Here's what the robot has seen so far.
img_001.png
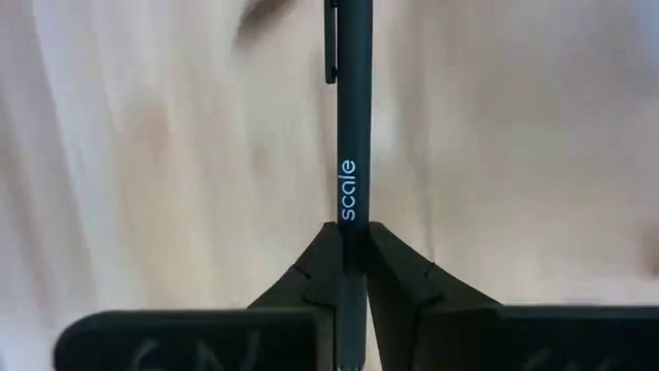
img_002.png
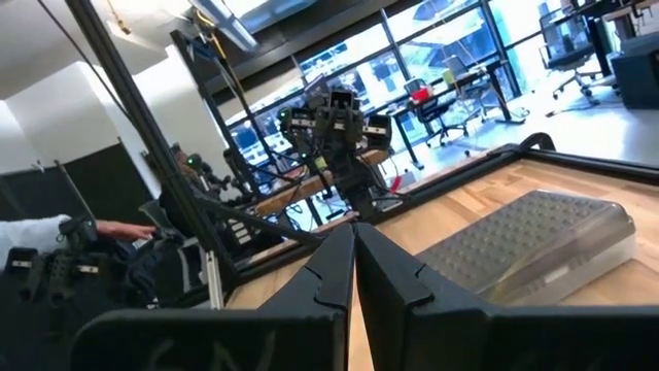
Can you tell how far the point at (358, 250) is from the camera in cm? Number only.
9.1

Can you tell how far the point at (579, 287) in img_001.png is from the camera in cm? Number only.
13.0

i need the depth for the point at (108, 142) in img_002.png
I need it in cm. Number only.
302.0

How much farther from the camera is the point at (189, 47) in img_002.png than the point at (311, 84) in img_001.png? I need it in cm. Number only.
343.8

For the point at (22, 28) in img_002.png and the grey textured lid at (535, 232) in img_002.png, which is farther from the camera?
point at (22, 28) in img_002.png

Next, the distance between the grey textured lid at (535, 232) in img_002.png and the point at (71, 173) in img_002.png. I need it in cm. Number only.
342.3

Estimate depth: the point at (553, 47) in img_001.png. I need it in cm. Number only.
12.1

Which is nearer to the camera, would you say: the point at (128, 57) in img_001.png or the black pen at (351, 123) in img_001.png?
black pen at (351, 123) in img_001.png

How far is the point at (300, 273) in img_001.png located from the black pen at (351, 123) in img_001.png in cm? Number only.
4.2

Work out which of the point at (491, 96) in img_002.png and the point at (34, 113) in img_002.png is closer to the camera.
point at (34, 113) in img_002.png

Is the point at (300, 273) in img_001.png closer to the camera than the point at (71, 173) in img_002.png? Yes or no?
yes

